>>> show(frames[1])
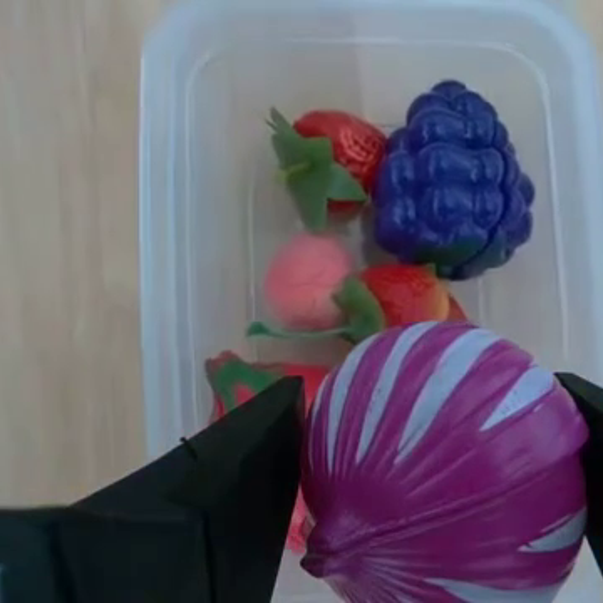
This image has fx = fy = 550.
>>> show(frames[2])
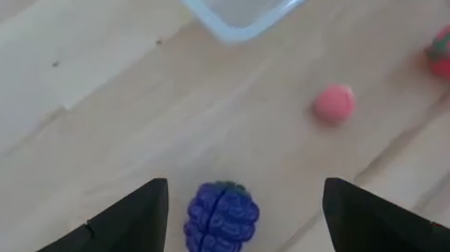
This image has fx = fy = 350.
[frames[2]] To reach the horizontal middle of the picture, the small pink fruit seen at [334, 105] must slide left.
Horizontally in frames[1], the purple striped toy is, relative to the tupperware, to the right.
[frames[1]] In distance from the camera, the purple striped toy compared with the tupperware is closer.
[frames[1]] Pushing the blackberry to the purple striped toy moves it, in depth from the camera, closer
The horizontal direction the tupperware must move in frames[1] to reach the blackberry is right.
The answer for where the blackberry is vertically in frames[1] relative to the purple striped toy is up.
